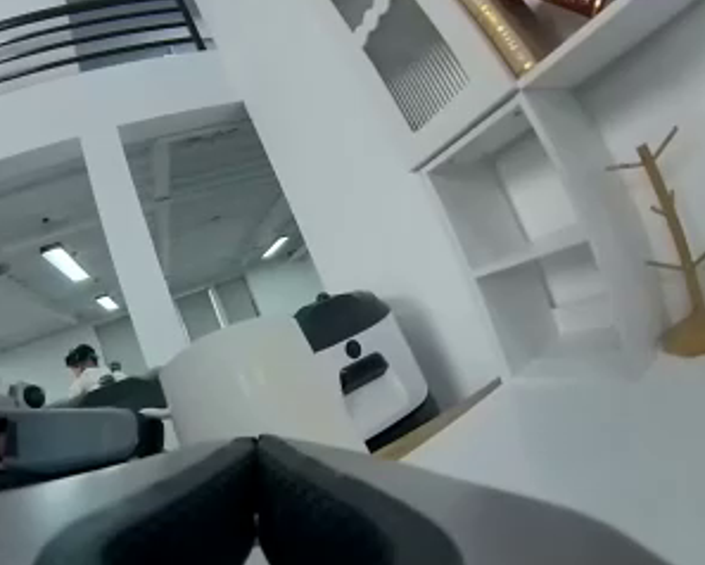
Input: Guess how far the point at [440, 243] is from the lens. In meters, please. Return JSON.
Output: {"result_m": 1.16}
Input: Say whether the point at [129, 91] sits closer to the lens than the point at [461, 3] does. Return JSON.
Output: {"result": false}
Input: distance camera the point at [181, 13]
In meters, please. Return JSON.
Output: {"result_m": 2.06}
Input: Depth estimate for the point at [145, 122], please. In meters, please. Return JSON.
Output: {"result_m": 1.62}
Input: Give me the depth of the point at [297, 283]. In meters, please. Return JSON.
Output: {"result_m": 4.57}
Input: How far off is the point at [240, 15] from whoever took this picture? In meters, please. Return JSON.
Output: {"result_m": 1.59}
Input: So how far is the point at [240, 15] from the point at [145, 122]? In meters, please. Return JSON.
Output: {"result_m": 0.80}
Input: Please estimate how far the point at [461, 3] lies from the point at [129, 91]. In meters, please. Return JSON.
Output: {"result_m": 1.86}
